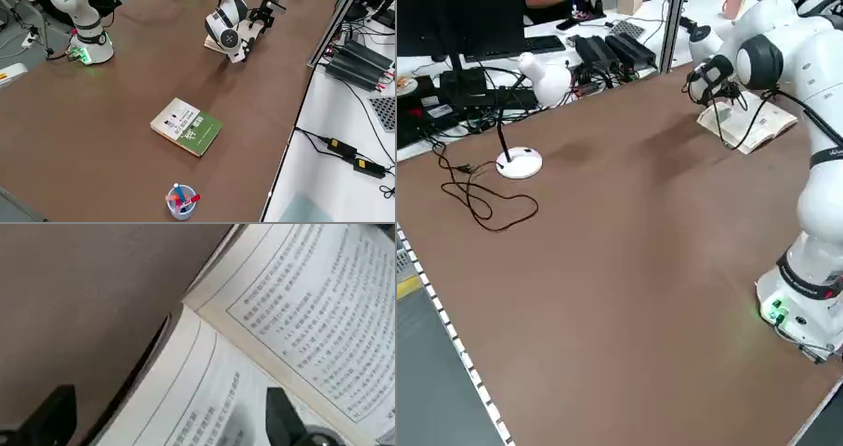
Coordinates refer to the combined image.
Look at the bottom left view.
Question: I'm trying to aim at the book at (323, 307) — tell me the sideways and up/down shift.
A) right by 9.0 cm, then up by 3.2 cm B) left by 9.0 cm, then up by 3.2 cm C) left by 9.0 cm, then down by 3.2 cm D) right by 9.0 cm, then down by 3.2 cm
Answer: A

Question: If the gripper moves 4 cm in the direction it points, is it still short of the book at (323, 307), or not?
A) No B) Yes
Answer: B

